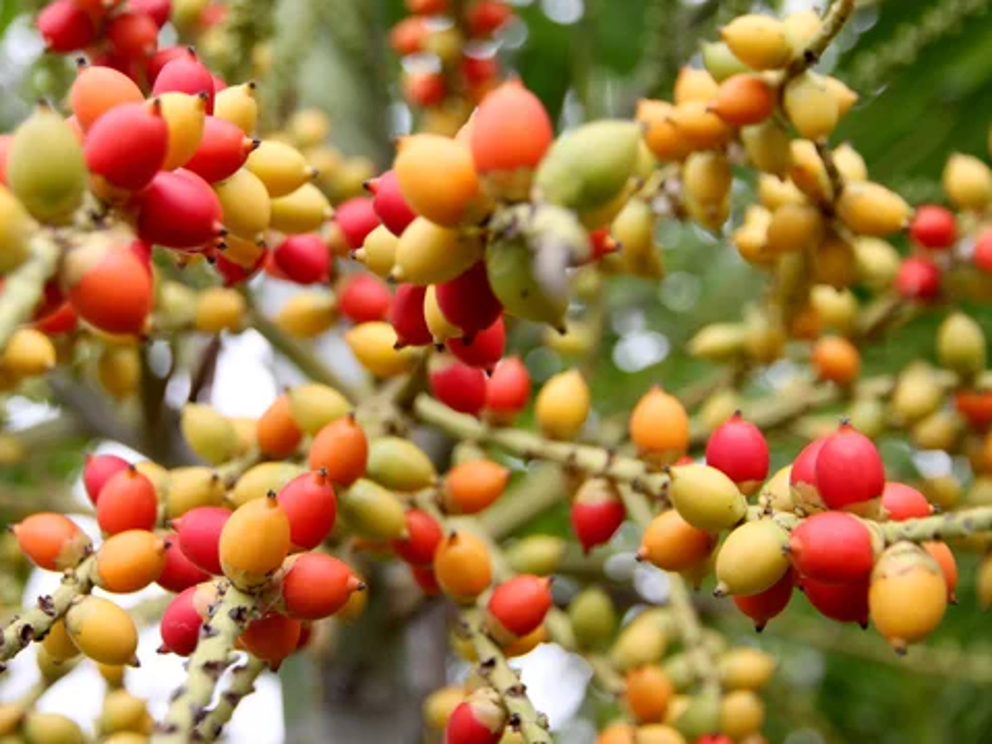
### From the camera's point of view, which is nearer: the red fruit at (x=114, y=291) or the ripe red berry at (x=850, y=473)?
The red fruit is in front.

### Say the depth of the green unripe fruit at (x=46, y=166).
0.311 m.

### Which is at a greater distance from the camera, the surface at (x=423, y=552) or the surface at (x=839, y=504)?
The surface at (x=423, y=552) lies farther out.

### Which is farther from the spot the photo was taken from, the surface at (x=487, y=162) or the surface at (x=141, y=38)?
The surface at (x=141, y=38), it's more distant.

